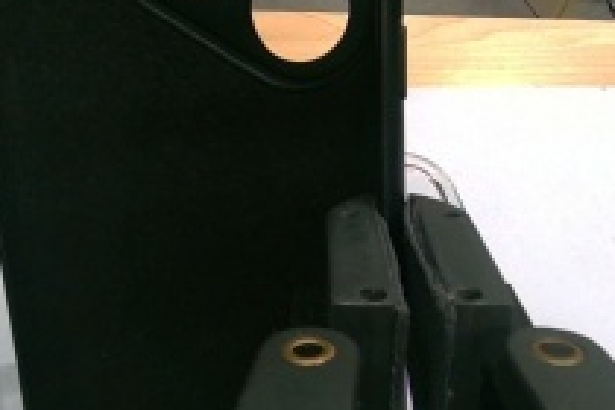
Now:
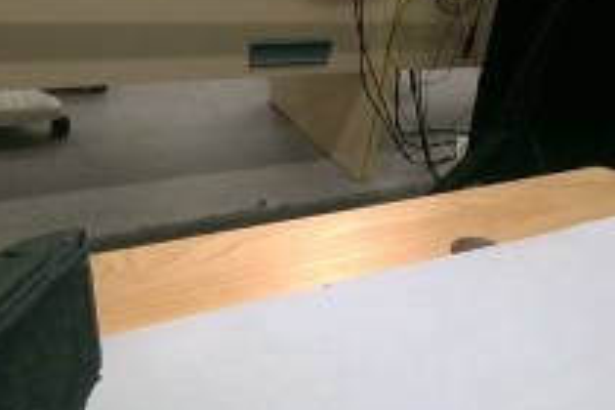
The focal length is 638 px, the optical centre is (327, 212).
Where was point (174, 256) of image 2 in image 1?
[424, 30]
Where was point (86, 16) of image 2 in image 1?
out of view
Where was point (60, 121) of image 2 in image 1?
out of view
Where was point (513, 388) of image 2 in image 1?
out of view
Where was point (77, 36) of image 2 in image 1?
out of view
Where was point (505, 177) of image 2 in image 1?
out of view
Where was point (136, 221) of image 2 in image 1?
hidden
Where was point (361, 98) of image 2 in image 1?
out of view
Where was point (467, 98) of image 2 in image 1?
out of view
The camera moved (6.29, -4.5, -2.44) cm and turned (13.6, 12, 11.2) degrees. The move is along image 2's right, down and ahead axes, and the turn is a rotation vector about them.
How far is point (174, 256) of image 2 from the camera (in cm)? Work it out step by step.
In image 1: (424, 30)
Lens distortion: small
Without the rotation = (424, 30) rotated by (-13.6, -12, -11.2) degrees = (268, 184)
Disparity in x = 268 − 174 = 94 px
Pixels from centre = 268 − 327 = -59 px
Depth = (focal length × move right − pixels from centre × move ahead) / disparity = (638 × 6.29 − (-59) × (-2.44)) / 94 = (4013.02 − 143.96) / 94 = 3869.06 / 94 = 41.2 cm
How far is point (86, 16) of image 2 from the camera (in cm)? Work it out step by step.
In image 1: out of view, so can't triangulate
Depth by eye ≈ 123.7 cm
